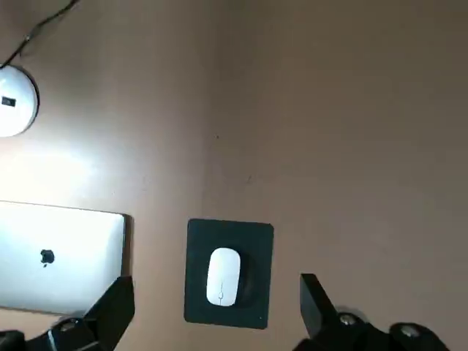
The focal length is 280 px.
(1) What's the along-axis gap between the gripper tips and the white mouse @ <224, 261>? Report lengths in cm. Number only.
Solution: 36
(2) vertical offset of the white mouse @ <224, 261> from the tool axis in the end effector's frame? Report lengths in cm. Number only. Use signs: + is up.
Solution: -15
